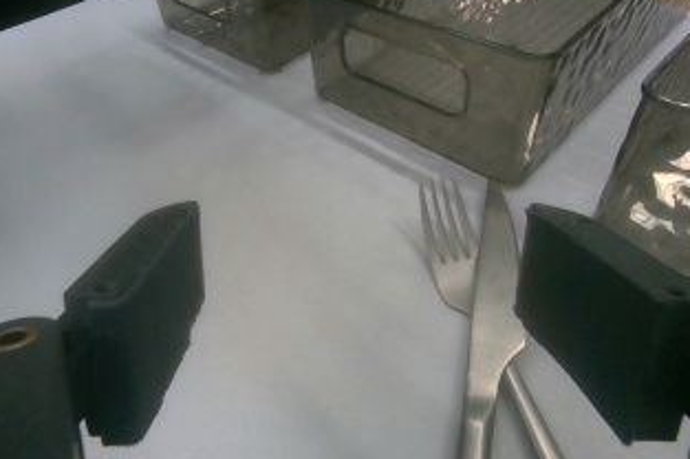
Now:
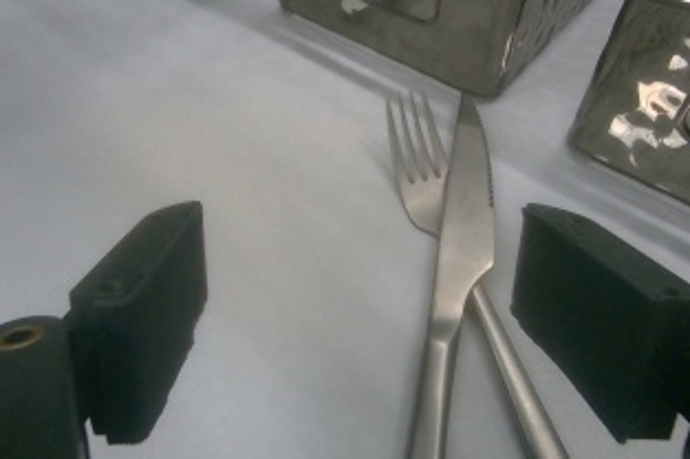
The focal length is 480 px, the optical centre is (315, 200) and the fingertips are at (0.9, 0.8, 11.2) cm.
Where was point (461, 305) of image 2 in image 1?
[496, 385]
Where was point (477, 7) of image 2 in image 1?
[502, 104]
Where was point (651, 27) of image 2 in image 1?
[664, 128]
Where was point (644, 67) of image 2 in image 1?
[661, 161]
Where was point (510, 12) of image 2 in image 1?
[533, 110]
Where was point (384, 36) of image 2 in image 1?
[414, 125]
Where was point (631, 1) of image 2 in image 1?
[645, 105]
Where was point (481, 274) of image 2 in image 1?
[514, 354]
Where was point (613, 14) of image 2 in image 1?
[630, 111]
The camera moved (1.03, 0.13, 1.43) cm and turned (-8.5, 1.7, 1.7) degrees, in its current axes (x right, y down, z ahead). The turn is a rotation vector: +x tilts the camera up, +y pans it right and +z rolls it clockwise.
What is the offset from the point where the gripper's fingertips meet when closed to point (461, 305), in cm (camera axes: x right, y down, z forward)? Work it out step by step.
Match in image 1: (496, 385)
Lens distortion: small
Without the rotation = (496, 385) rotated by (8.5, -1.7, -1.7) degrees = (477, 301)
Parallax in x = 477 - 461 = 16 px
Pixels from centre = 477 - 315 = 162 px
Depth = (focal length * move right - pixels from centre * move ahead) / parallax = (480 * 1.03 - 162 * 1.43) / 16 = (494.4 - 231.66) / 16 = 262.74 / 16 = 16.4 cm
Right of the camera = (x - centre x) * depth / focal length = (461 - 315) * 16.4 / 480 = 5.0 cm
Down from the camera = (y - centre y) * depth / focal length = (305 - 200) * 16.4 / 480 = 3.6 cm
From the fingertips = (right, down, depth) - fingertips = (5.0, 3.6, 16.4) - (0.9, 0.8, 11.2) = (4.1, 2.8, 5.2) cm
Between the fingers? no
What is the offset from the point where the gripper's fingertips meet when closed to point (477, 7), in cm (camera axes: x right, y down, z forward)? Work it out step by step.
Match in image 1: (502, 104)
Lens distortion: small
Without the rotation = (502, 104) rotated by (8.5, -1.7, -1.7) degrees = (489, 23)
Parallax in y = 23 - 7 = 16 px
Pixels from centre = 23 - 200 = -177 px
Depth = (focal length * move down - pixels from centre * move ahead) / parallax = (480 * 0.13 - (-177) * 1.43) / 16 = (62.4 - (-253.11)) / 16 = 315.51 / 16 = 19.7 cm
Right of the camera = (x - centre x) * depth / focal length = (477 - 315) * 19.7 / 480 = 6.6 cm
Down from the camera = (y - centre y) * depth / focal length = (7 - 200) * 19.7 / 480 = -7.9 cm
From the fingertips = (right, down, depth) - fingertips = (6.6, -7.9, 19.7) - (0.9, 0.8, 11.2) = (5.7, -8.7, 8.5) cm
Between the fingers? no
